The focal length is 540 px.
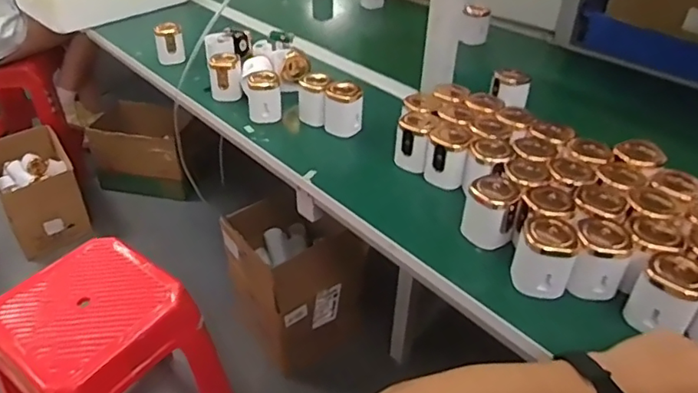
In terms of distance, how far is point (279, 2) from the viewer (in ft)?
5.24

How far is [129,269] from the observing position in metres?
0.99

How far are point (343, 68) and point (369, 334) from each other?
646mm

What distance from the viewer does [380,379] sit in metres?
1.33

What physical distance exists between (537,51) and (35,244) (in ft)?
4.88

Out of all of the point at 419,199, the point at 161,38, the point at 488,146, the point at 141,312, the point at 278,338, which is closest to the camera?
the point at 488,146

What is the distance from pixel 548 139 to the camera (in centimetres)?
74.9

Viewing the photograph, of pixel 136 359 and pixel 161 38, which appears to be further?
pixel 161 38

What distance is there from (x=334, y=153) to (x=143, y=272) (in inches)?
16.99

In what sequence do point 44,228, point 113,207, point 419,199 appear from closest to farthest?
point 419,199, point 44,228, point 113,207

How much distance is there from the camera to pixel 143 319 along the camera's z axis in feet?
3.00

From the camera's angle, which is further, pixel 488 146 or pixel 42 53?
pixel 42 53

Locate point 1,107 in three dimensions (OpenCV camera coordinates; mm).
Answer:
(-1308, -332, 1914)

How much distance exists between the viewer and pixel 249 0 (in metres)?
1.59

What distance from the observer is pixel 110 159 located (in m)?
1.76

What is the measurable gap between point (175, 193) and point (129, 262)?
2.574ft

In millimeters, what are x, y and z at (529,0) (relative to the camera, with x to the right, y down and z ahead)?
(395, -432, 1203)

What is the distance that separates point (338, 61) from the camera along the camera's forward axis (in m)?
1.08

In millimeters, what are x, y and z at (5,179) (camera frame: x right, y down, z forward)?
(-1088, -53, 1624)

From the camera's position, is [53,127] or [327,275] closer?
[327,275]

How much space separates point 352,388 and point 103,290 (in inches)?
25.18

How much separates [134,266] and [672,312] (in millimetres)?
838

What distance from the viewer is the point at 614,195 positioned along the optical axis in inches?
25.91
